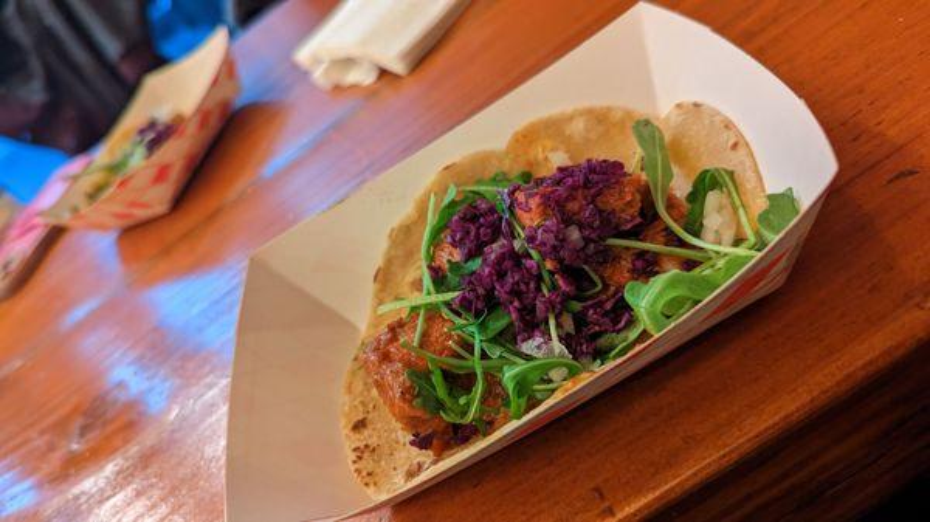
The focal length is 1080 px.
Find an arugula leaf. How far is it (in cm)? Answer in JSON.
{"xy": [664, 182], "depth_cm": 30.3}
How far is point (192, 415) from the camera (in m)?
0.360
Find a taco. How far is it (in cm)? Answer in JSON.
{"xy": [544, 273], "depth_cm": 30.1}
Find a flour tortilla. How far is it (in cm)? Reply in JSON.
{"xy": [541, 160], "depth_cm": 34.3}
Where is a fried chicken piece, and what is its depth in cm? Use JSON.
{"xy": [402, 361], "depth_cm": 30.7}
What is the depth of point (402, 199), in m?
0.355
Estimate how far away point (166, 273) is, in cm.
43.5
